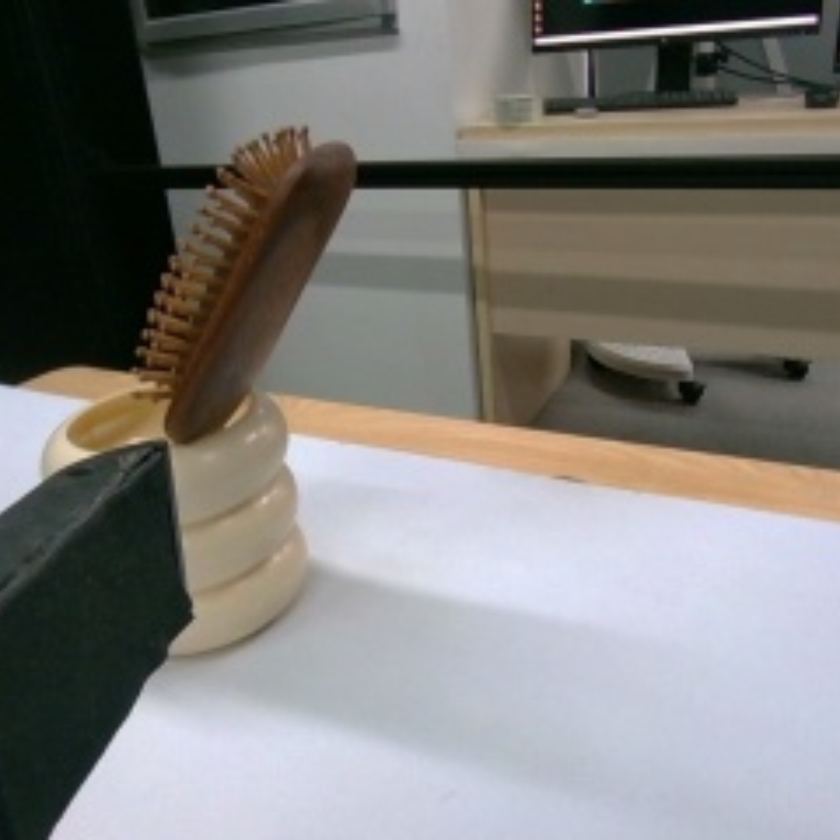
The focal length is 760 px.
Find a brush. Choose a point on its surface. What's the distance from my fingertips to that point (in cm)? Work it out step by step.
Where the fingertips would meet: at (526, 477), depth ≈ 11.2 cm
Brush: at (250, 253), depth ≈ 25.2 cm
Ahead = object depth - fingertip depth = 25.2 - 11.2 = 14.0 cm
Right of the fingertips ≈ -8.1 cm
Down from the fingertips ≈ -6.4 cm
Total distance = sqrt(ahead^2 + right^2 + down^2) = sqrt(14.0^2 + (-8.1)^2 + (-6.4)^2) = 17.4 cm
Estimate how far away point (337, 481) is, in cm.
47.1
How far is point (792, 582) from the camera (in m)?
0.355
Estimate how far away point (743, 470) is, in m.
0.487
